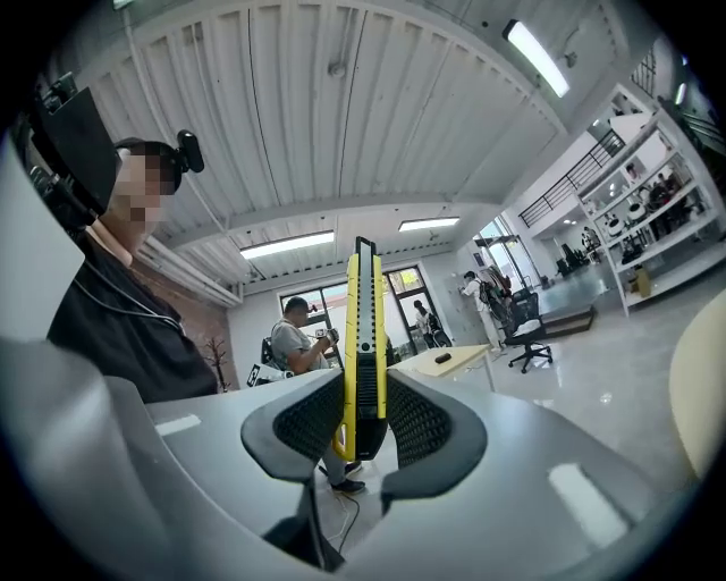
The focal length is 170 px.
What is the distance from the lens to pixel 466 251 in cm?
486.5

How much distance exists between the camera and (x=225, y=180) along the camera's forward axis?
1.220 metres

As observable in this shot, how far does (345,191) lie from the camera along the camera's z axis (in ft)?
6.337

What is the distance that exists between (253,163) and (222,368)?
316.3cm

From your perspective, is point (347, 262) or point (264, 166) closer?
point (264, 166)

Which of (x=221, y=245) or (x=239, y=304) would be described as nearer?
(x=221, y=245)

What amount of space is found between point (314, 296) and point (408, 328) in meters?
2.331

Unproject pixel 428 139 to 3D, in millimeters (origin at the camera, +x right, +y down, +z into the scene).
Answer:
(694, -1639, 1470)

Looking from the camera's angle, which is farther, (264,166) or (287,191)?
(287,191)

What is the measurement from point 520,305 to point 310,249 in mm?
3565

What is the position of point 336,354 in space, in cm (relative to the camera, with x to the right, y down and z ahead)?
(-61.0, 141.8, 345.9)

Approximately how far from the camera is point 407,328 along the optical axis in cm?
397.7

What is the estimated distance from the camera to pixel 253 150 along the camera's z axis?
109.4 cm

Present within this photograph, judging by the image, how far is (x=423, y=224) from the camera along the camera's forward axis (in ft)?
8.097

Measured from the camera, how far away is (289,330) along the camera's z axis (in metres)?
1.087

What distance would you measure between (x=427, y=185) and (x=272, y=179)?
2.033m

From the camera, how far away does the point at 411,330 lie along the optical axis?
13.003 feet
